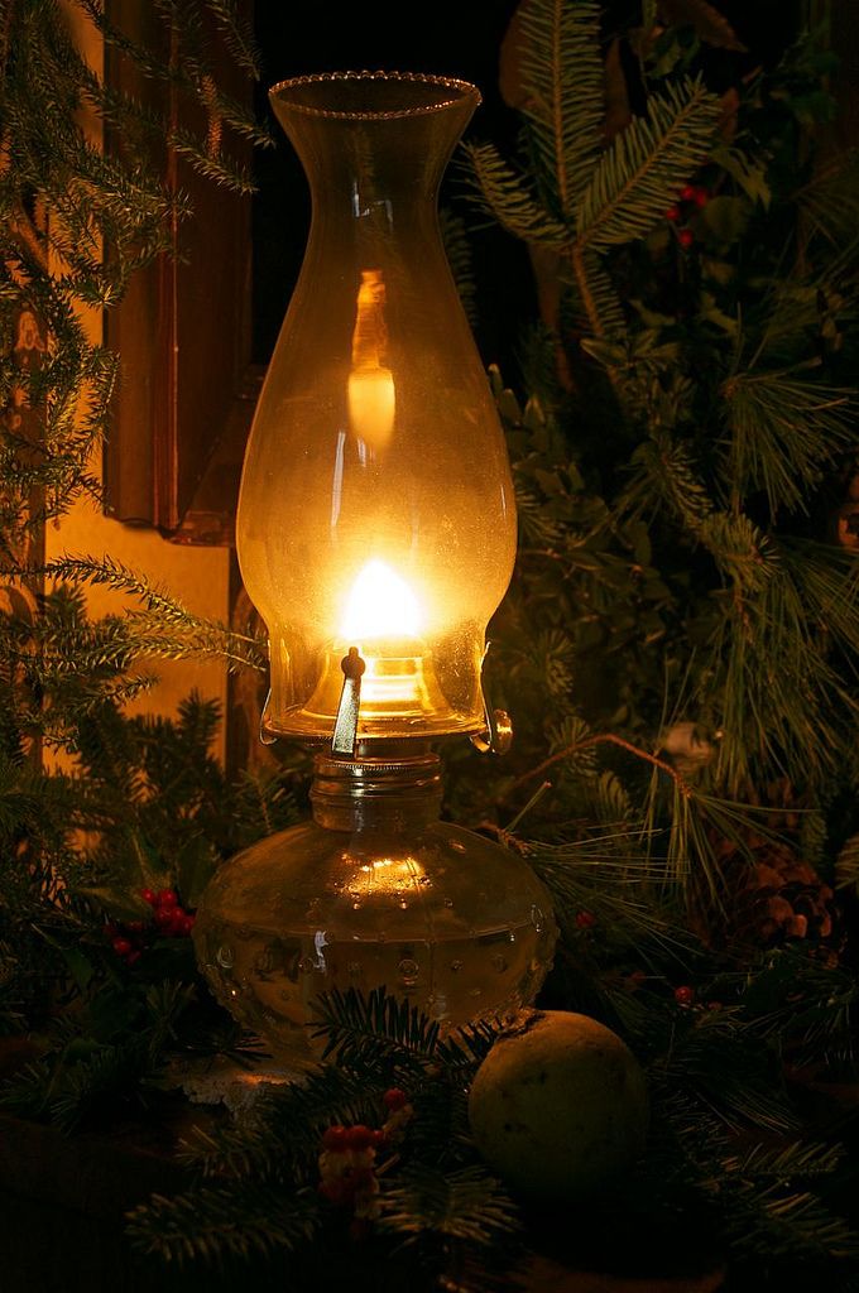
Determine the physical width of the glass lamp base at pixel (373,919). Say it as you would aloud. fourteen centimetres
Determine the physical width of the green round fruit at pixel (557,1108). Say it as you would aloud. seven centimetres
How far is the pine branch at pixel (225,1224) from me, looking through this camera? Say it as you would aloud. seventy-two centimetres
